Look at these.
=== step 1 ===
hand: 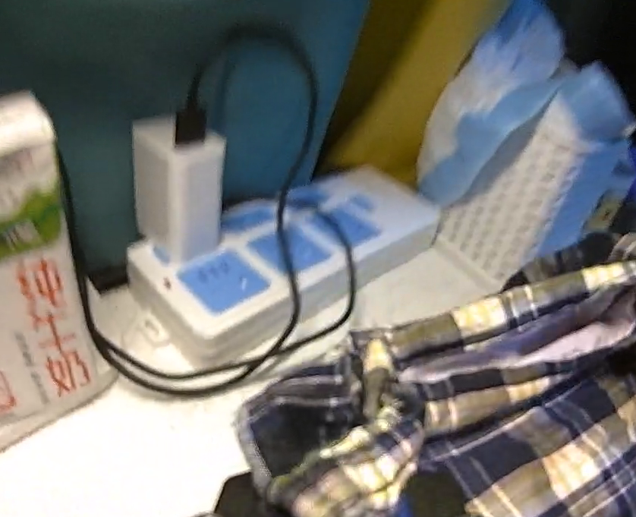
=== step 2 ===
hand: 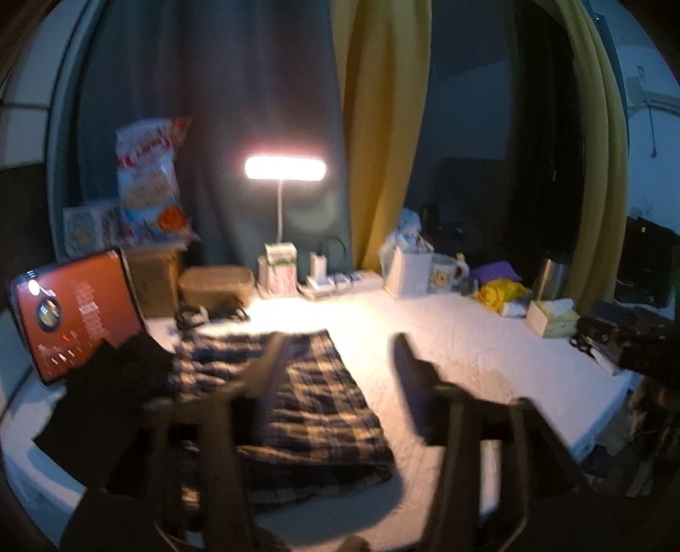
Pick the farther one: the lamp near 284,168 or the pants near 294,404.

The lamp

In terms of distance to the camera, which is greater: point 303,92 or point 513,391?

Point 303,92

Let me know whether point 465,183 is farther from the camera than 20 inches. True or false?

True

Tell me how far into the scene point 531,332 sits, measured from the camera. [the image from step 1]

Approx. 5.3 inches

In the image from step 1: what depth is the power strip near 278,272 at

Approx. 8.9 inches

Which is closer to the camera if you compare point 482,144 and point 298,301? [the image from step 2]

Point 298,301

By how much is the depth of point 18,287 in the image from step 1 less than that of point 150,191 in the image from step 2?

11.4 inches

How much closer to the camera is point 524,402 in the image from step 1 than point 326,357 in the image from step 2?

8.8 inches

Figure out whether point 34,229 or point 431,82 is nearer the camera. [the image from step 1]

Point 34,229

